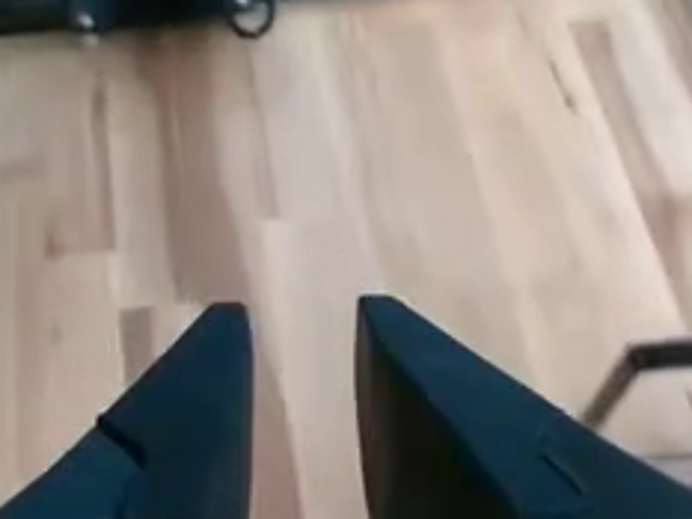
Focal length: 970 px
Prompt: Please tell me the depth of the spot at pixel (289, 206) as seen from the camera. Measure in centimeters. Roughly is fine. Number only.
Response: 59

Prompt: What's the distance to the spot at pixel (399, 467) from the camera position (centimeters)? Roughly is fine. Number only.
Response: 9

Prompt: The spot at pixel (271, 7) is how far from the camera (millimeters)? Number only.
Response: 656

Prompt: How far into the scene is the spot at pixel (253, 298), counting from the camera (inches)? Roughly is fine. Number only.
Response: 22

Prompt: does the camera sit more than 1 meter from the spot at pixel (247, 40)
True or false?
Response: False

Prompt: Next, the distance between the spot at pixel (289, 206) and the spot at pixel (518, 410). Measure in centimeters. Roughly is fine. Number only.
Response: 51

